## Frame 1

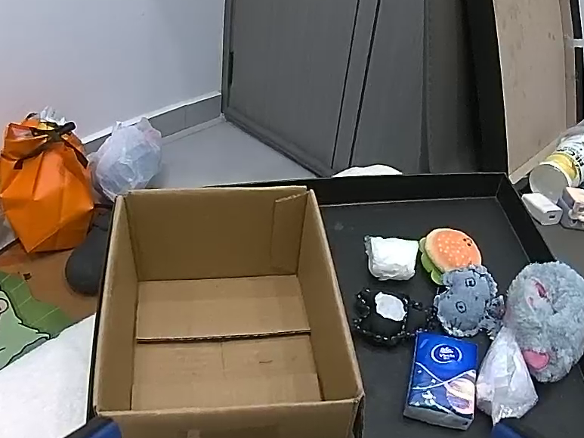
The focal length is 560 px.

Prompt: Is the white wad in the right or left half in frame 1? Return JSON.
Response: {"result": "right"}

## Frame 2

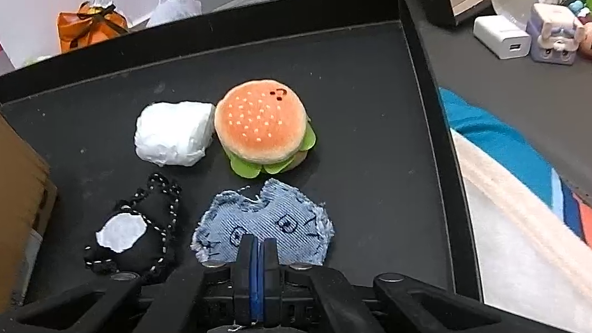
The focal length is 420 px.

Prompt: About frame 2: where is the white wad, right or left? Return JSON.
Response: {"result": "left"}

